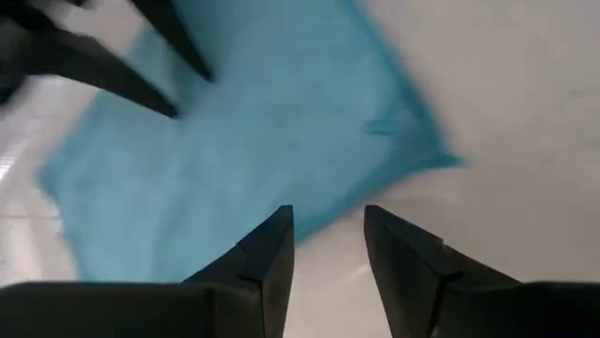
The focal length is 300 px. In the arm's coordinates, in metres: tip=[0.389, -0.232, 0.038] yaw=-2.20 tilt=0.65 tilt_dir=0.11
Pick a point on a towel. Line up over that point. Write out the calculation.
Towel: at (253, 131)
Where the gripper would land: (364, 220)
Error right in the image: about -0.067 m
Error up in the image: about 0.051 m
Image right, in the arm's axes = (cos(yaw), sin(yaw)) = (cos(-2.20), sin(-2.20)) = (-0.589, -0.808)
Image up, in the arm's axes = (-sin(yaw), cos(yaw)) = (0.808, -0.589)
Move = error right * image right + error up * image up = -0.067 * (-0.589, -0.808) + 0.051 * (0.808, -0.589) = (0.081, 0.024) m
Goal = tip + move = (0.389, -0.232) + (0.081, 0.024) = (0.470, -0.208) m
Length of the move = sqrt(0.081^2 + 0.024^2) = 0.084 m
Lined up before the move (within 0.02 m)? 0.084 >= 0.02, so no
